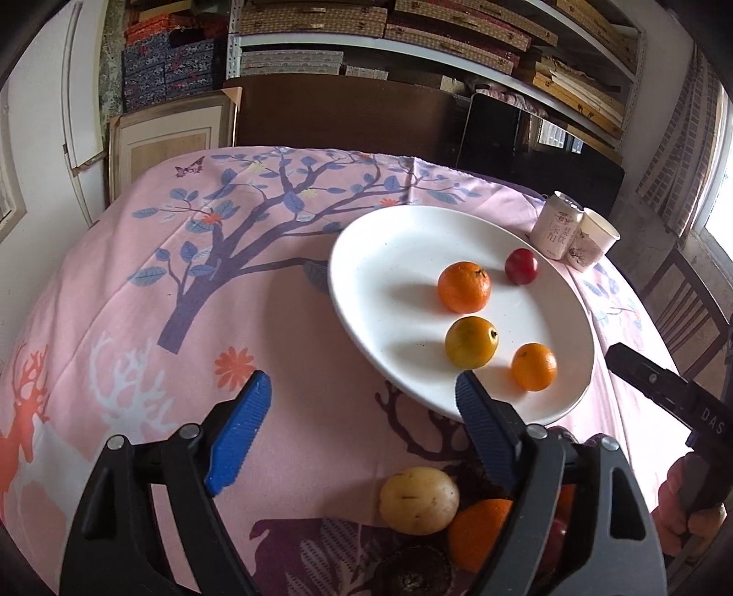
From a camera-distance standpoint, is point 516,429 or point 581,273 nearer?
point 516,429

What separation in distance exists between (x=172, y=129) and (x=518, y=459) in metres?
1.260

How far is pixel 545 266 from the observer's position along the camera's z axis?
272 mm

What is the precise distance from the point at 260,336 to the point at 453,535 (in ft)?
0.587

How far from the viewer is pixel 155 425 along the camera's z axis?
0.438 feet

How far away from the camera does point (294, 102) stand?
32.39 inches

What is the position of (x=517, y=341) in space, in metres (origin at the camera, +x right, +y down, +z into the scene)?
(0.138, 0.035, 0.221)

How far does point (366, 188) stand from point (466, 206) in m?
0.155

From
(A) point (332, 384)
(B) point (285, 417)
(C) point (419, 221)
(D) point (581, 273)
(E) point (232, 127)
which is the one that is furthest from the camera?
(E) point (232, 127)

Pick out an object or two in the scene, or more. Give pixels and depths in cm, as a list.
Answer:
- table (284, 321): 20.6 cm
- yellow-orange fruit (470, 343): 17.8 cm

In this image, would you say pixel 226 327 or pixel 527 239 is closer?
pixel 226 327

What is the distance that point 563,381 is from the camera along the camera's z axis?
18.1cm

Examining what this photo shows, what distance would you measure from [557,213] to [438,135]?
2.653ft

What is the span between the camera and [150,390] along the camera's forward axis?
14.8 centimetres

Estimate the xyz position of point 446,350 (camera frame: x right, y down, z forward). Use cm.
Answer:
(6.0, 3.4, 19.5)

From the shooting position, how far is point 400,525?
4.19 inches

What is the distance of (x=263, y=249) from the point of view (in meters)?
0.258

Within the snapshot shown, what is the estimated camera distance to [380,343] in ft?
0.645
